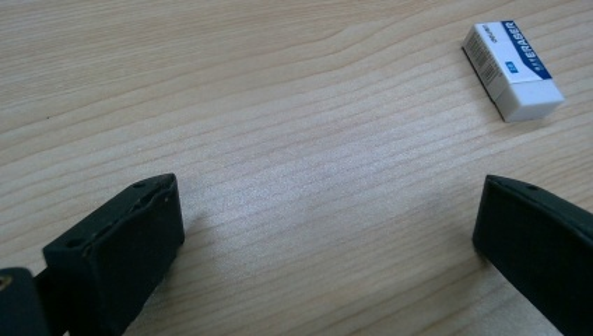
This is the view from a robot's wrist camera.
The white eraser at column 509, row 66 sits 11 cm from the camera.
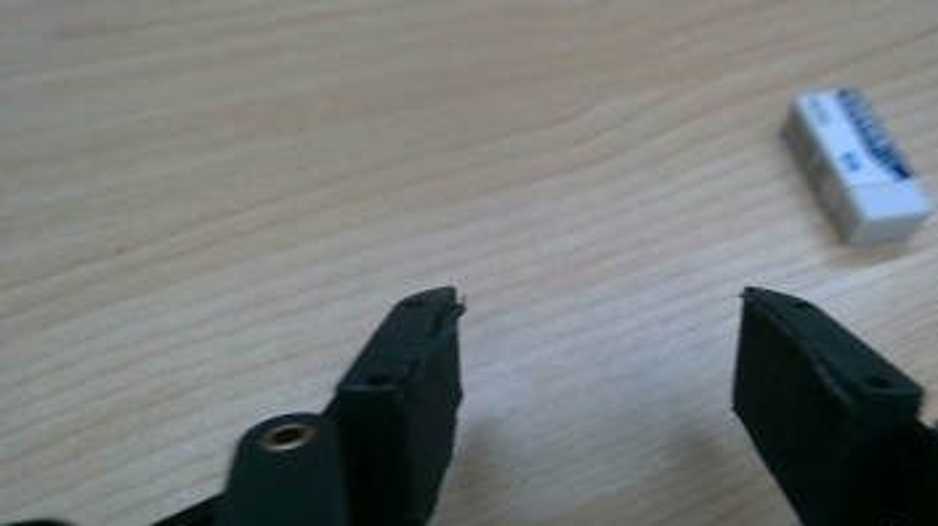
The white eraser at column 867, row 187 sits 13 cm from the camera.
